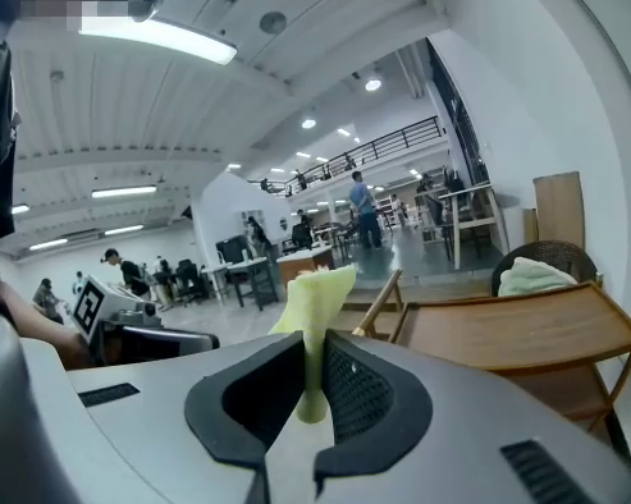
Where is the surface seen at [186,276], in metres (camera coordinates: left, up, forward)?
(3.030, -0.622, 4.058)

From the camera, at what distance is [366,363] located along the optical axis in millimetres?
73

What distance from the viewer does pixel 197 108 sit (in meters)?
1.788

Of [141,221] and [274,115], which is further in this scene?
[141,221]

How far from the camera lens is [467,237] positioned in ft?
7.409

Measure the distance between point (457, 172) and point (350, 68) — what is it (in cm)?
460.3

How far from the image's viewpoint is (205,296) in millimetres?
4262

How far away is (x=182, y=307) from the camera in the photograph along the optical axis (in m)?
3.955

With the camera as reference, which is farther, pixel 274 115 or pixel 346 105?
pixel 346 105

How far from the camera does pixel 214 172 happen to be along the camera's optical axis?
3.452 meters

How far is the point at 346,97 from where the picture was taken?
465.6 centimetres

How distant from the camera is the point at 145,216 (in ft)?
13.285

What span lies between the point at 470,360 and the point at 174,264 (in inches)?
227.43

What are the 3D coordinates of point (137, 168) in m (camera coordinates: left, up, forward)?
(3.067, 1.394, 2.443)

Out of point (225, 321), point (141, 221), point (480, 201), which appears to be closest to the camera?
point (480, 201)

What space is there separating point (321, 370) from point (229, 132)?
3401mm

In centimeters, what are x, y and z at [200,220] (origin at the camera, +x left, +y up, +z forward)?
(266.3, 69.9, 404.5)

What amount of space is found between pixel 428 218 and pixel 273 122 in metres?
2.921

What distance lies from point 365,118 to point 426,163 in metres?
2.406

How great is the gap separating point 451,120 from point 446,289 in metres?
5.414

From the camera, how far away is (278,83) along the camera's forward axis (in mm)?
1766

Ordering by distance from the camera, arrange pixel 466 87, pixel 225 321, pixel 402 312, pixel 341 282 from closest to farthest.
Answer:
pixel 341 282 → pixel 402 312 → pixel 466 87 → pixel 225 321

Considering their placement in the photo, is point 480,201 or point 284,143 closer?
point 480,201
